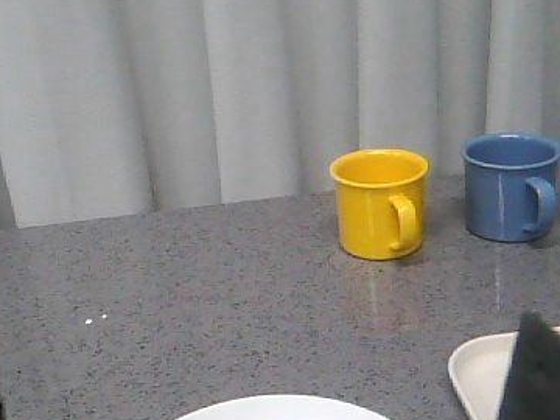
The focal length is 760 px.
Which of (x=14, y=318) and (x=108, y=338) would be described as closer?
(x=108, y=338)

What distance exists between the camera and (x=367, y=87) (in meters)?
0.705

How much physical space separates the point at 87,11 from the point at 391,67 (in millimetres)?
272

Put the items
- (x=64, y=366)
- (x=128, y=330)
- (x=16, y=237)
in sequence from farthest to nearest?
(x=16, y=237), (x=128, y=330), (x=64, y=366)

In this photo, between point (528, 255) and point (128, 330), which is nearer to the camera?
point (128, 330)

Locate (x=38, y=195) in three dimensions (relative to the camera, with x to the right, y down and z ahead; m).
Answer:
(-0.228, -0.014, 0.714)

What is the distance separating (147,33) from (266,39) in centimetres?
10.8

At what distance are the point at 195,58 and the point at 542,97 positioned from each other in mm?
327

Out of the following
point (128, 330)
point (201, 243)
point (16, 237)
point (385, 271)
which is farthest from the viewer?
point (16, 237)

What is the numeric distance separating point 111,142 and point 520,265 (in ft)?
1.215

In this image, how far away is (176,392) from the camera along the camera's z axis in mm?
476

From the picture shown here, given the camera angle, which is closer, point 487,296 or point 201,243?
point 487,296

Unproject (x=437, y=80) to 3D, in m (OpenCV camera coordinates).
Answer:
(0.149, -0.123, 0.725)

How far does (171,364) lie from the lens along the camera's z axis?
503 millimetres

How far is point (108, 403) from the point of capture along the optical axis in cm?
47.2

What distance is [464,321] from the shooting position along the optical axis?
0.519m

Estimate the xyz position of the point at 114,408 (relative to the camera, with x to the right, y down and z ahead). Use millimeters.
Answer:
(-102, 122, 467)

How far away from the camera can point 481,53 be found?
71.9 cm

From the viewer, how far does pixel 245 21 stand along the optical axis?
2.177ft

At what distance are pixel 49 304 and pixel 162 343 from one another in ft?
0.381

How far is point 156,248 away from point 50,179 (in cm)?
13.3

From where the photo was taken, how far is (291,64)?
695 mm

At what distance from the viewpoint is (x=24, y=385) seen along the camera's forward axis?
496 millimetres
